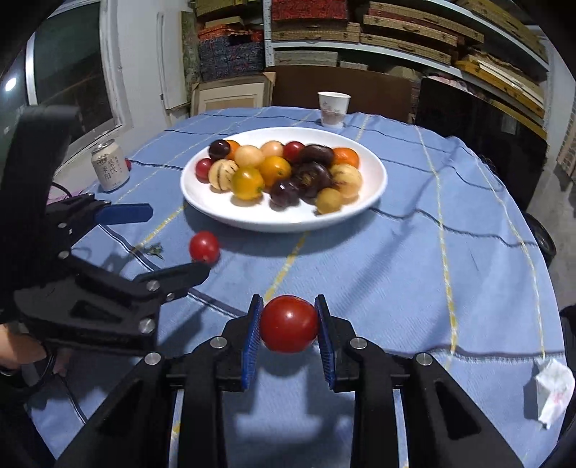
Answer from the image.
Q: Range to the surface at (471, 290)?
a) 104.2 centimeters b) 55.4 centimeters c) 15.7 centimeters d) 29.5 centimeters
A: c
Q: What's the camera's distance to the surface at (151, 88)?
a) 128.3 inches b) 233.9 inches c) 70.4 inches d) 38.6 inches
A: d
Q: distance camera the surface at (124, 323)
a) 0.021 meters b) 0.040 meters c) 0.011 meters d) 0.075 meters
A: d
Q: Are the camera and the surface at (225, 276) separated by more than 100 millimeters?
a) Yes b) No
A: a
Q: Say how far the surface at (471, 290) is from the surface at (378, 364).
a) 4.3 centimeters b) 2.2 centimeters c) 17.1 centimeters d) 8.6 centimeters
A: c
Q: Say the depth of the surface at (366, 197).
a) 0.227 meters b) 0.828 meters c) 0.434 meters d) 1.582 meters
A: a
